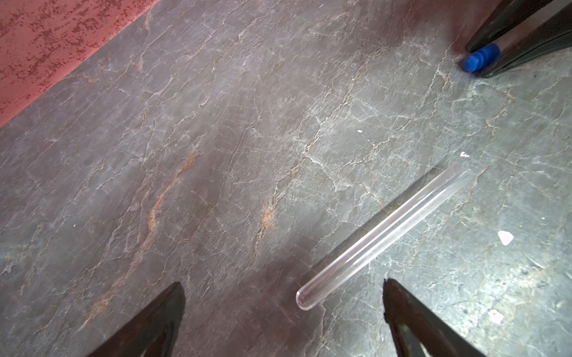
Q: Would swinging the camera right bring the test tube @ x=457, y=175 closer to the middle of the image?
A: yes
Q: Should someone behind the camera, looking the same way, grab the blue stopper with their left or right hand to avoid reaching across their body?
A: right
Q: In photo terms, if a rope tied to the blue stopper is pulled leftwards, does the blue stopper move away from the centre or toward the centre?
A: toward the centre
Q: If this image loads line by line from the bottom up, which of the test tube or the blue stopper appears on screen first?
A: the test tube
